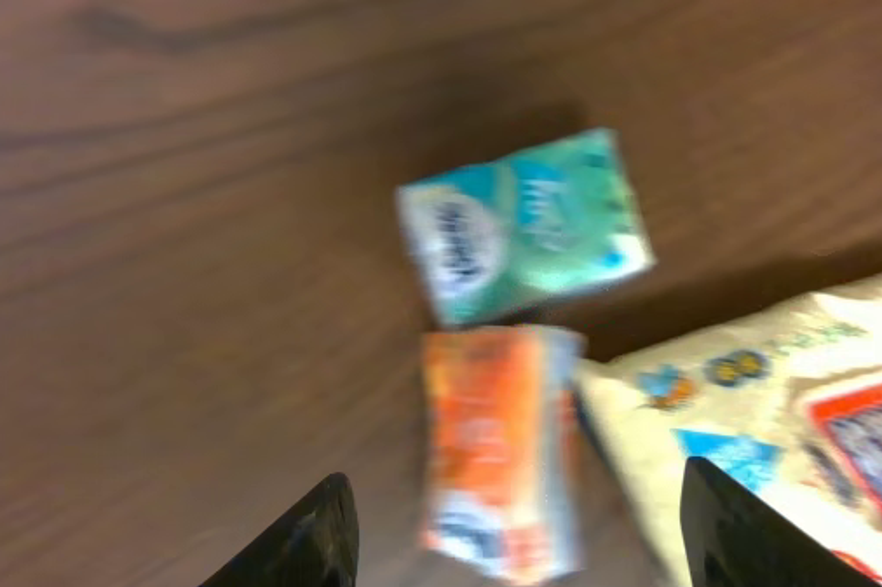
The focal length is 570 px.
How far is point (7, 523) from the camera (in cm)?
19.1
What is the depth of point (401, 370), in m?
0.21
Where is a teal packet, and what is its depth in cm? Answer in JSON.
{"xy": [520, 223], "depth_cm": 18.6}
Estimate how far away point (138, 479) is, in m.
0.20
